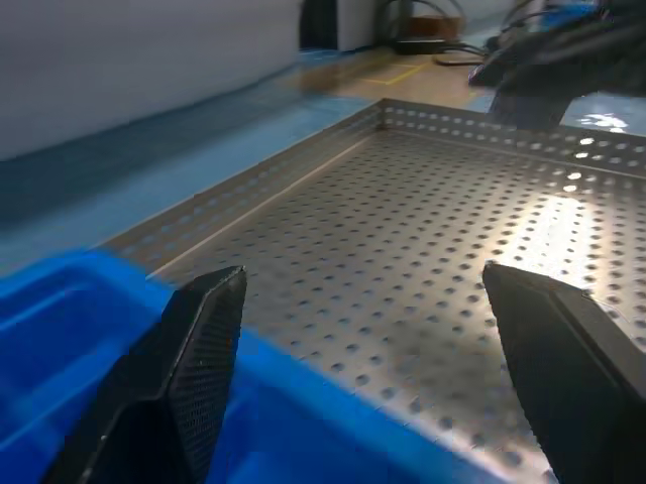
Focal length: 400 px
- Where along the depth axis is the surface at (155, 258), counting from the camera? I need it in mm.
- about 282 mm
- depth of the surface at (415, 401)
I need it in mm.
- about 189 mm
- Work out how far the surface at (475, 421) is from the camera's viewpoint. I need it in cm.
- about 17.8 cm
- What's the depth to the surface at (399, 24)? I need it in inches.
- about 38.9 in
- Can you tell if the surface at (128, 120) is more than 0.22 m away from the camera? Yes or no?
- yes
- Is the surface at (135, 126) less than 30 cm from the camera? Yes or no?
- no
